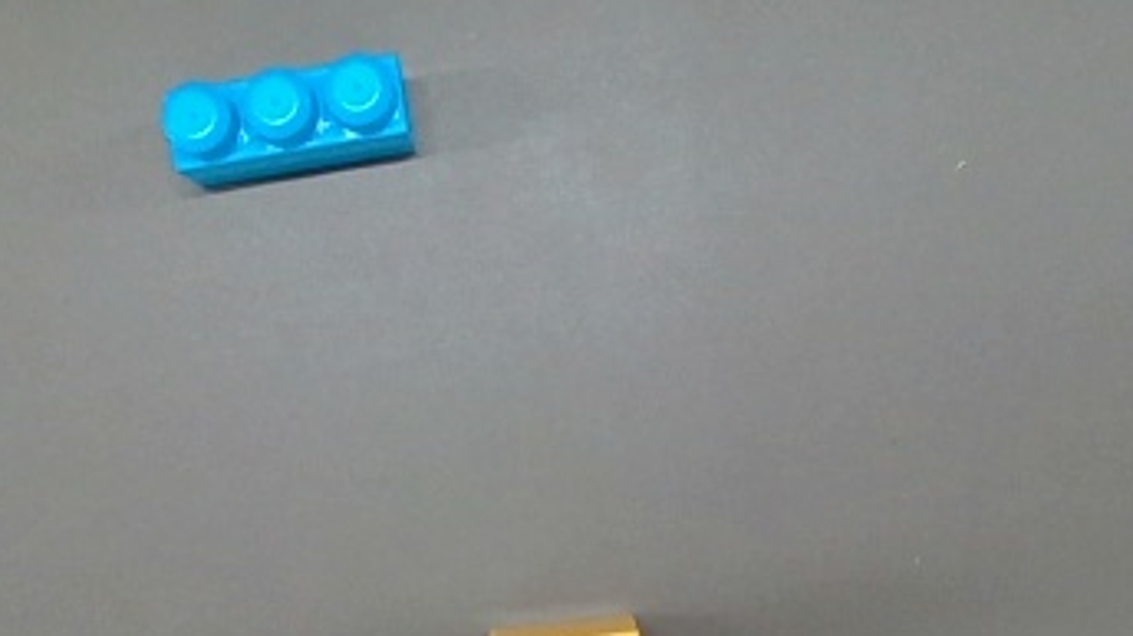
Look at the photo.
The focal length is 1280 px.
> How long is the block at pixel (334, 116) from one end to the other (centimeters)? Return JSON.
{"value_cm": 9.2}
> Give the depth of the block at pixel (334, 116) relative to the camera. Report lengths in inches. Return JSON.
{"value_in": 19.6}
